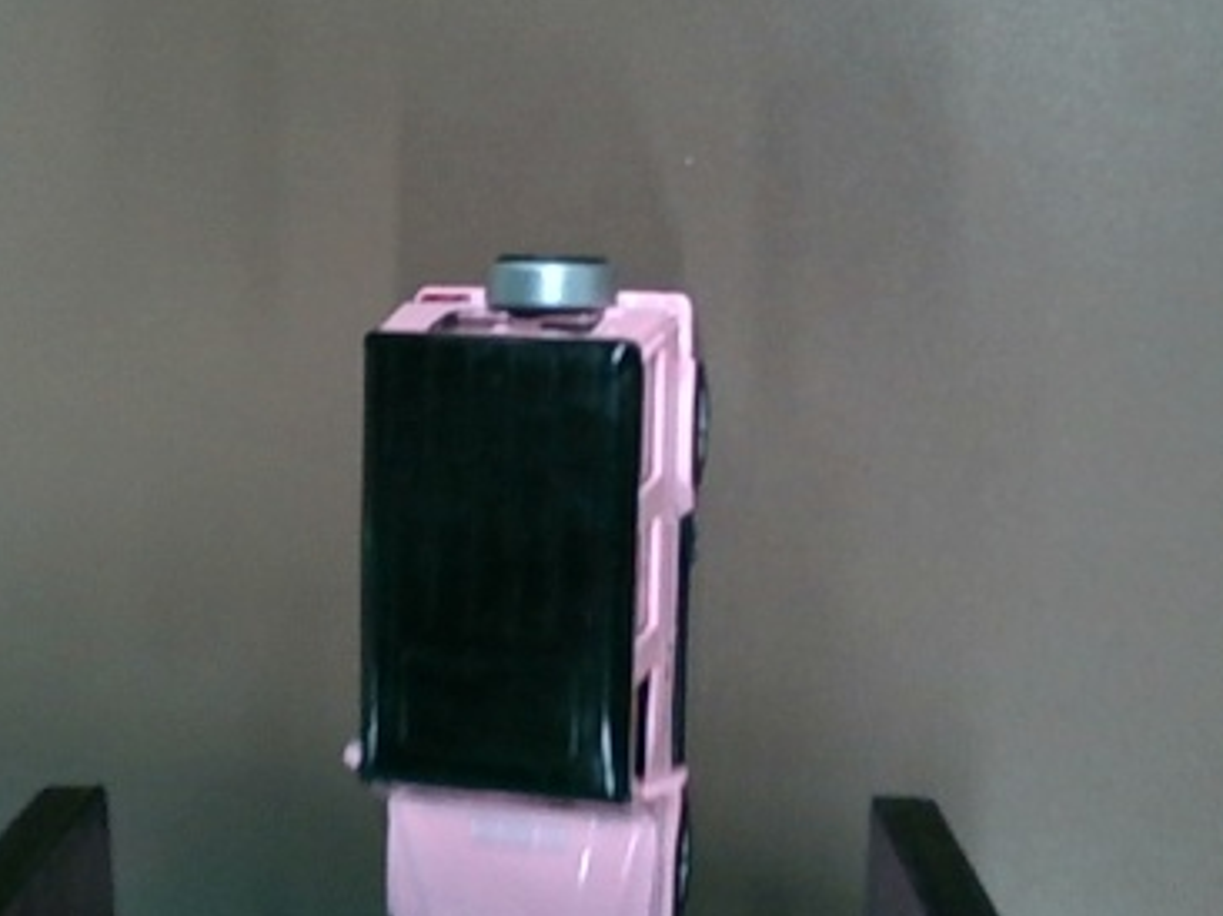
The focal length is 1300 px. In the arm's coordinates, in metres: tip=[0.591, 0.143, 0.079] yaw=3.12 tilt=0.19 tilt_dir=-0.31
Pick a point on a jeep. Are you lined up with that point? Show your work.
Jeep: at (519, 666)
Spot straight below the gripper: (541, 753)
Error right in the image ≈ -0.003 m
Error up in the image ≈ 0.013 m
Image right, in the arm's axes = (cos(yaw), sin(yaw)) = (cos(3.12), sin(3.12)) = (-1.000, 0.022)
Image up, in the arm's axes = (-sin(yaw), cos(yaw)) = (-0.022, -1.000)
Move = error right · image right + error up · image up = -0.003 · (-1.000, 0.022) + 0.013 · (-0.022, -1.000) = (0.003, -0.013) m
Target = tip + move = (0.591, 0.143) + (0.003, -0.013) = (0.594, 0.130) m
Distance to move = √(0.003² + (-0.013)²) = 0.013 m
Lined up (within 0.02 m)? 0.013 < 0.02, so yes
